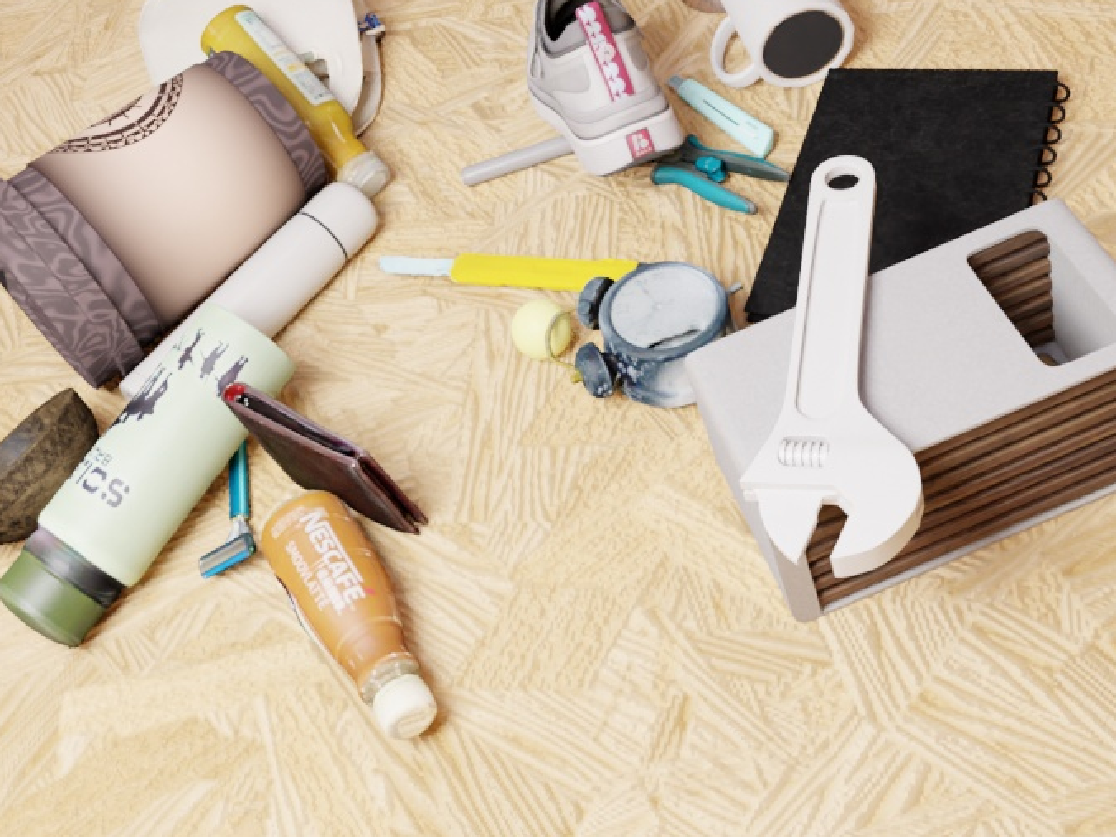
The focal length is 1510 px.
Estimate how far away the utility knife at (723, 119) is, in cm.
111.5
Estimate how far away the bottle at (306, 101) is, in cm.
118.3
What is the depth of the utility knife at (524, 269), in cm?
106.7
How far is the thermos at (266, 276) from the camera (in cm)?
109.5
